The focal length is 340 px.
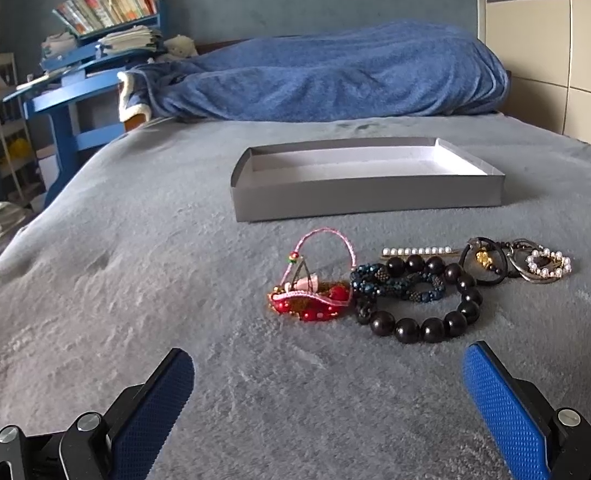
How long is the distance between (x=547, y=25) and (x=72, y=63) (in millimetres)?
2500

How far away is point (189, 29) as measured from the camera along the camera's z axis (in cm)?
155.5

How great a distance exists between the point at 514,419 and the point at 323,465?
3.17 inches

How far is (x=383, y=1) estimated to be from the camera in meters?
1.57

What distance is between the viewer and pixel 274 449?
12.1 cm

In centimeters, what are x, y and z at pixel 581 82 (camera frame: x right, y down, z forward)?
(129.2, -76.8, 100.0)

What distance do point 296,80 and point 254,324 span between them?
102.2 centimetres

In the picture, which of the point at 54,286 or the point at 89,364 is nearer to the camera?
the point at 89,364

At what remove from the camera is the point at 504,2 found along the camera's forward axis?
135.4cm

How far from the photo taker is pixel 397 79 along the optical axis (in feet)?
3.40

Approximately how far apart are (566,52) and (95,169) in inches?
75.30

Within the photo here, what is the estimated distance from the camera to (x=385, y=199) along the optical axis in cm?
31.8

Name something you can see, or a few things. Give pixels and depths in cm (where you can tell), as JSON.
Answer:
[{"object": "blue beaded bracelet", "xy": [394, 283]}, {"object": "pearl ring clip", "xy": [550, 266]}, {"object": "rumpled blue blanket", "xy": [329, 76], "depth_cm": 103.0}, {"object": "pearl hair pin", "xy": [416, 251], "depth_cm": 25.0}, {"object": "shallow grey box", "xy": [367, 193], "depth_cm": 31.3}, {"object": "dark bead bracelet", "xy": [429, 324]}]

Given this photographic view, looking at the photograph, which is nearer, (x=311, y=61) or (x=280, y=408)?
(x=280, y=408)

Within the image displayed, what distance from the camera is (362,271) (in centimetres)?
21.7

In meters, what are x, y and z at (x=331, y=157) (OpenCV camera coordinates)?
(0.051, -0.122, 0.481)

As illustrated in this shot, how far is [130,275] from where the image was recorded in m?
0.26
